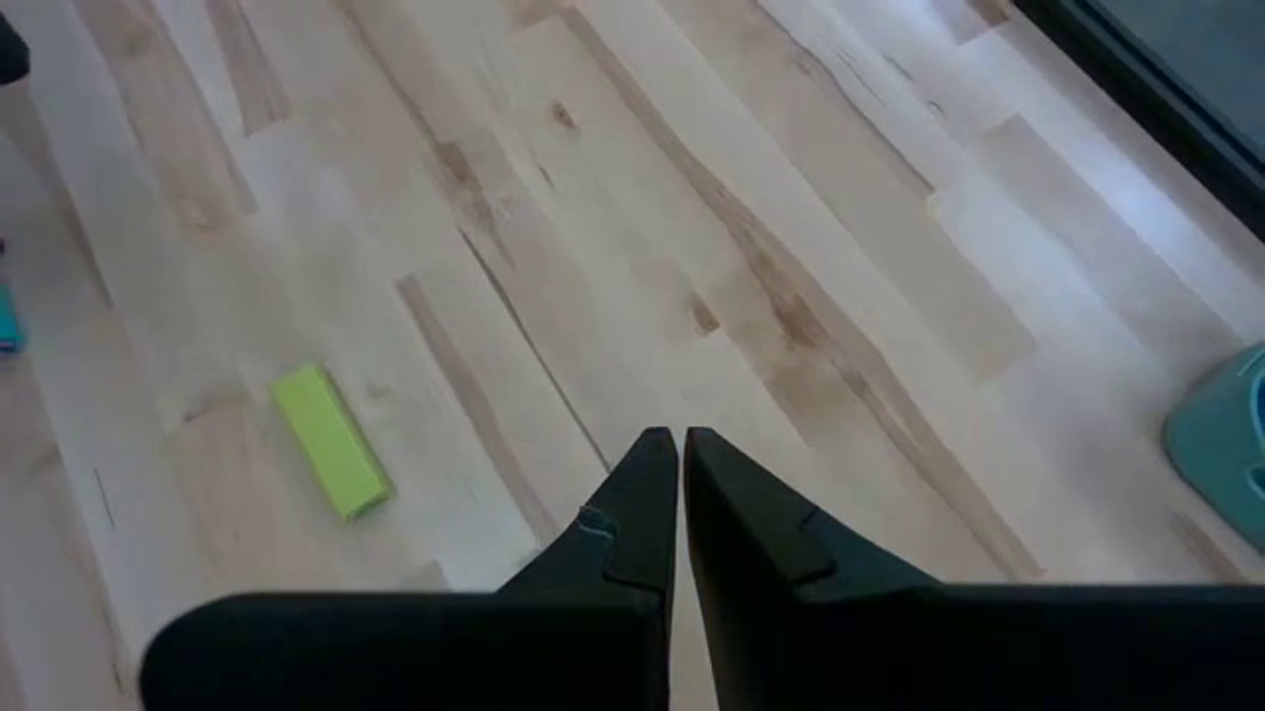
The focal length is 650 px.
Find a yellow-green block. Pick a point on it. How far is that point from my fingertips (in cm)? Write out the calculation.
Where the fingertips would meet: at (690, 461), depth ~ 10.9 cm
Yellow-green block: at (331, 437), depth ~ 29.9 cm
Forward = object depth - fingertip depth = 29.9 - 10.9 = 19.0 cm
Right of the fingertips ~ -14.9 cm
Down from the fingertips ~ 2.1 cm
Total distance = sqrt(forward**2 + right**2 + down**2) = sqrt(19.0**2 + (-14.9)**2 + 2.1**2) = 24.2 cm
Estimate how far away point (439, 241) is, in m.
0.34
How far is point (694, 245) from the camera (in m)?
0.34
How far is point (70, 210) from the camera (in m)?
0.35
